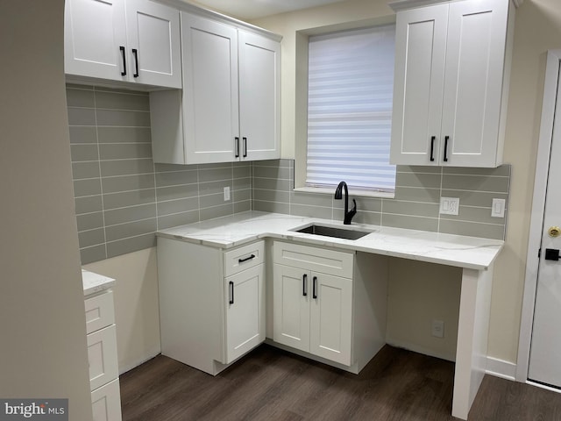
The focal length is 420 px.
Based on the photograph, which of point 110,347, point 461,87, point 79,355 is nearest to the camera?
point 79,355

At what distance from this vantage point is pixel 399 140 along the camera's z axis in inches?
101

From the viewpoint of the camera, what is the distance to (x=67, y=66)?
1.98 metres

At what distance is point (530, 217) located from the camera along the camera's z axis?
2.52 meters

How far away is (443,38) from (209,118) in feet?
4.87

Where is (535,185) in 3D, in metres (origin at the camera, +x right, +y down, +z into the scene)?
(1.51, -0.15, 2.47)

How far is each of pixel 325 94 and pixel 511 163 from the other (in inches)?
57.7

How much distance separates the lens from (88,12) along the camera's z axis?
204cm

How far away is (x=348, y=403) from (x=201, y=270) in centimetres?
121

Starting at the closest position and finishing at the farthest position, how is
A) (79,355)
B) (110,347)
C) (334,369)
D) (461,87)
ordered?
(79,355) → (110,347) → (461,87) → (334,369)

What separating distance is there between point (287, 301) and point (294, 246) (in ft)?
1.31

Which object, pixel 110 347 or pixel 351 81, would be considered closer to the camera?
pixel 110 347

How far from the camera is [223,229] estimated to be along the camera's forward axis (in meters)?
2.96

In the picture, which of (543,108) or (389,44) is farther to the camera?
(389,44)

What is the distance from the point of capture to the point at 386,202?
9.82 ft

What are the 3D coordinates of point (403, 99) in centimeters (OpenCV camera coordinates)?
(74, -67, 252)

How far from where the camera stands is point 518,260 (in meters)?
2.60

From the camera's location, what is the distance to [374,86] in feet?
10.2

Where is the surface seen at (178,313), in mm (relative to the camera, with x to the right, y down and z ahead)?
(-704, 710, 2875)

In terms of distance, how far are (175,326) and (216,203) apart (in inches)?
38.9

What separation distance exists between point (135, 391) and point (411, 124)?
7.72ft

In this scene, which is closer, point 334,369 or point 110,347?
point 110,347

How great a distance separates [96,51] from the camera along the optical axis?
6.86 ft
